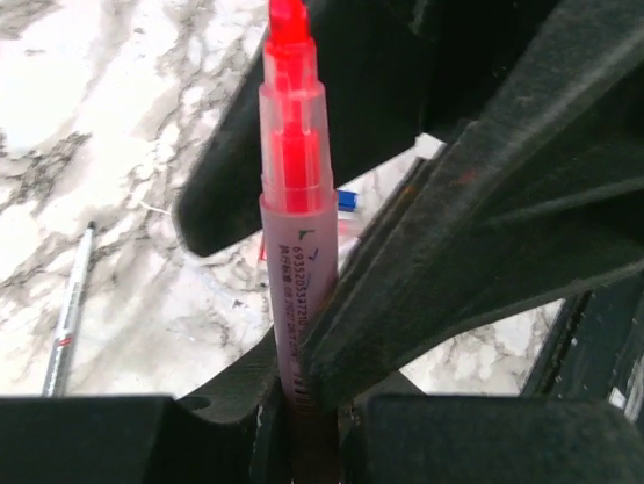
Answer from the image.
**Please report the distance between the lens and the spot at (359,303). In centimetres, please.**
6.7 cm

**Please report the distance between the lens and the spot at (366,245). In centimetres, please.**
7.0 cm

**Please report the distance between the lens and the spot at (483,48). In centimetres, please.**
11.2 cm

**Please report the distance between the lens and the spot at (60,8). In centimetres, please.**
38.0 cm

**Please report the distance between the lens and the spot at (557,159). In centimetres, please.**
7.3 cm

